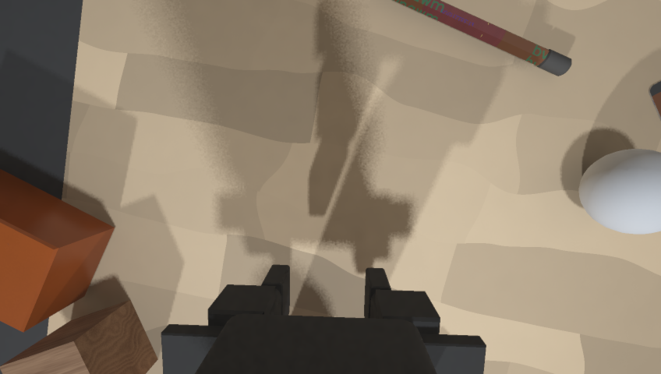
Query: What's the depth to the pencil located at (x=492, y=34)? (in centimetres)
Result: roughly 15 centimetres
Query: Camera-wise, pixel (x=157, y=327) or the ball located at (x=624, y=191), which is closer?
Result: the ball located at (x=624, y=191)
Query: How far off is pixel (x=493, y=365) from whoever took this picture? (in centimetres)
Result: roughly 19 centimetres
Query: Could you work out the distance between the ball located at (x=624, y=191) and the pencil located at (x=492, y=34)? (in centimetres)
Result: roughly 9 centimetres
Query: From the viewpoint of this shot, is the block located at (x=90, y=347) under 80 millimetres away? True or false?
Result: false
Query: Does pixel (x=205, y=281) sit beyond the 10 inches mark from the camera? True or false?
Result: false
